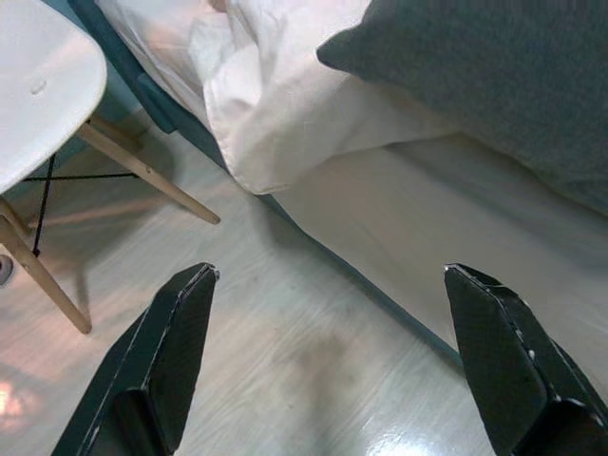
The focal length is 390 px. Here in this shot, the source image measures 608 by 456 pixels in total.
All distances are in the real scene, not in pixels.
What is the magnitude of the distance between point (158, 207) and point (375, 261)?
1.931 feet

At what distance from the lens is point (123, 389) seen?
6.5cm

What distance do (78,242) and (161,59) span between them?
1.610 ft

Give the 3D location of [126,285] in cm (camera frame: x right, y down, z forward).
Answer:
(-38.3, 12.3, 81.0)

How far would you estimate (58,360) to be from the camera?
0.770 m

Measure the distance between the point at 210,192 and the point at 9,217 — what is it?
0.457m

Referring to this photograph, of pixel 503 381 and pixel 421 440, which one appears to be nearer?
pixel 503 381

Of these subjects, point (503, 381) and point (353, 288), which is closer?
point (503, 381)

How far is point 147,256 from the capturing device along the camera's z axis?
831 mm

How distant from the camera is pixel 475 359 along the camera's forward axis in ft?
0.309

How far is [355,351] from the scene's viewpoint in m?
0.679

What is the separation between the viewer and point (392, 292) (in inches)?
19.38

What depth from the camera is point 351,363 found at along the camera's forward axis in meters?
0.668

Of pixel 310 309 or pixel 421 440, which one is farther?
pixel 310 309

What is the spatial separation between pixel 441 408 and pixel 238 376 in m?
0.342

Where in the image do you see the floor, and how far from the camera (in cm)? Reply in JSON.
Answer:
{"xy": [286, 361], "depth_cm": 68.7}

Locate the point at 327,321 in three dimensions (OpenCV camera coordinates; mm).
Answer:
(34, 175, 717)

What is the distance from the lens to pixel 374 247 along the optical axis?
1.497 feet
